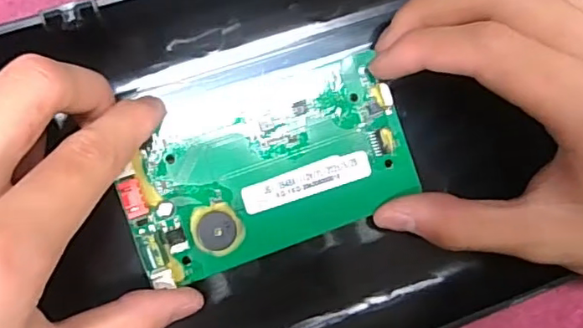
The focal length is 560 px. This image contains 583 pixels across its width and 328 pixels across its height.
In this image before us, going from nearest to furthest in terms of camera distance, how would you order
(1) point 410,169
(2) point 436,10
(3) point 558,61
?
(3) point 558,61 < (2) point 436,10 < (1) point 410,169

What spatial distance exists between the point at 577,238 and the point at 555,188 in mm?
18

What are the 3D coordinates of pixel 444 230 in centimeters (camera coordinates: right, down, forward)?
(5.5, 2.4, 20.1)

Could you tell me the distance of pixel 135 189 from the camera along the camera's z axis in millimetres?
195

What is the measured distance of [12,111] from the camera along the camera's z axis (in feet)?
0.481

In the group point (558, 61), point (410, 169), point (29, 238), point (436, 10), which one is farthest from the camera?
point (410, 169)

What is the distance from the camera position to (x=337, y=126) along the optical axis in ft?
0.696

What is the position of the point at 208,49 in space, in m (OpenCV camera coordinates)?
(-0.031, -0.043, 0.211)

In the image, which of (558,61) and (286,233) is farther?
(286,233)

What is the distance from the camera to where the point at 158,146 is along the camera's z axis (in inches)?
7.95

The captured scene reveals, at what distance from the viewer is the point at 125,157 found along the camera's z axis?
6.75 inches

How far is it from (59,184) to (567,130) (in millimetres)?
148

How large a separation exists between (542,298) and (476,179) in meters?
0.057

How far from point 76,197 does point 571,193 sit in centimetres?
15.2

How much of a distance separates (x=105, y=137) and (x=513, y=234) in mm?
139

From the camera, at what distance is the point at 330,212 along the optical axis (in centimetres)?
21.2

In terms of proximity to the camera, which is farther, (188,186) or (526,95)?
(188,186)

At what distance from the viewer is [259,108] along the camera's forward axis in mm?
210

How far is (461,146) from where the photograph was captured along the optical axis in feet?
0.843

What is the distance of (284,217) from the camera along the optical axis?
0.209 m

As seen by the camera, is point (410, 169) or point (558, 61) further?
point (410, 169)

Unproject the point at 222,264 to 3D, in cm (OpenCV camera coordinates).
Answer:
(-2.5, 3.7, 20.5)

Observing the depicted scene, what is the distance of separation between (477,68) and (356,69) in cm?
5.0
